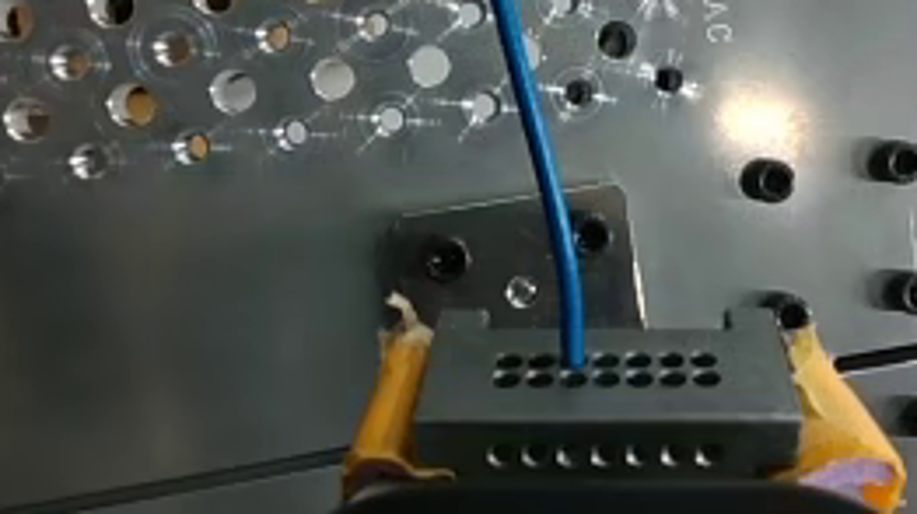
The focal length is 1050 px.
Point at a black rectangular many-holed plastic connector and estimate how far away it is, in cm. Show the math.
Pixel: (680, 410)
Opposite edges: (421, 395), (796, 395)
Apparent span = 796 - 421 = 375 px
Actual span ≈ 4.0 cm
Distance = focal length * actual span / apparent span = 1050 * 4.0 / 375 = 11.2 cm
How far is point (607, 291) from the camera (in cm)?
22.5
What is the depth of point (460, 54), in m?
0.221
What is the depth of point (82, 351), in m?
0.217
